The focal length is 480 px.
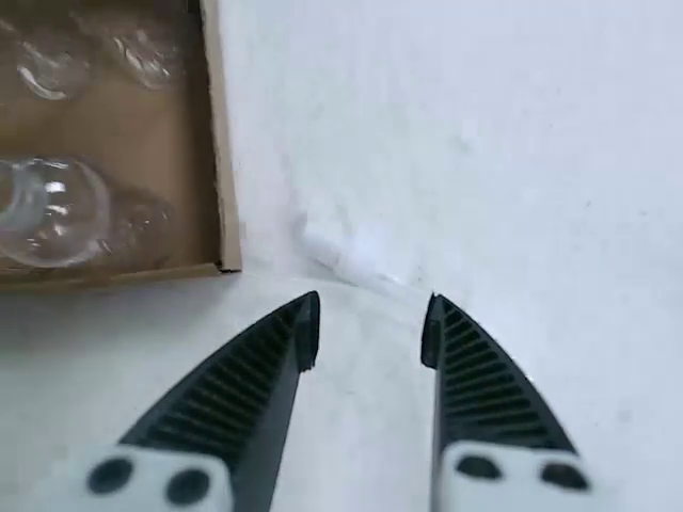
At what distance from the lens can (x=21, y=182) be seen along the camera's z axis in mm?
255

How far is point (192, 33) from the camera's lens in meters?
0.274

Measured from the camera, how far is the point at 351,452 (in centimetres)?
24.8

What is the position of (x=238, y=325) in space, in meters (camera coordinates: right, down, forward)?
(-0.059, 0.037, 0.255)

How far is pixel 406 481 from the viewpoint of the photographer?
0.247 metres

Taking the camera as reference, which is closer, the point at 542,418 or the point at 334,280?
the point at 542,418

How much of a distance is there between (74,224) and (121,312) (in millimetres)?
53

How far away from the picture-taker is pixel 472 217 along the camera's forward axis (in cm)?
26.9

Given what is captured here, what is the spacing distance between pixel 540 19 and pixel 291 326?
265 mm

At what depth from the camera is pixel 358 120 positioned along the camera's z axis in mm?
276

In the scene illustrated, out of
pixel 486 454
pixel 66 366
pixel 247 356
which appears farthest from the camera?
pixel 66 366

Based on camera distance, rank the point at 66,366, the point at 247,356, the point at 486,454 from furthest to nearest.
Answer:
the point at 66,366 > the point at 247,356 > the point at 486,454

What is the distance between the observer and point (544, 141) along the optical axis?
27.8cm

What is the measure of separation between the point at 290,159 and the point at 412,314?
109 mm

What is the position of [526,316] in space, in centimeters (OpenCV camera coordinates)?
(9.6, 3.2, 26.1)

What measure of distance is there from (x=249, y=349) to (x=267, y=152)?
0.588ft

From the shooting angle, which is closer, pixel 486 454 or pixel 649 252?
pixel 486 454

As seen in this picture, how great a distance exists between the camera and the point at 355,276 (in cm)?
26.1

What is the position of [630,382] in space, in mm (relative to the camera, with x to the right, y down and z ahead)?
(150, 67, 258)

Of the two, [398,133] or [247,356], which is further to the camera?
[398,133]

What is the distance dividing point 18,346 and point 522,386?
0.256 metres

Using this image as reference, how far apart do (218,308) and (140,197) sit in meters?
0.073

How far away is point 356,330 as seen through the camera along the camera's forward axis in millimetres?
257
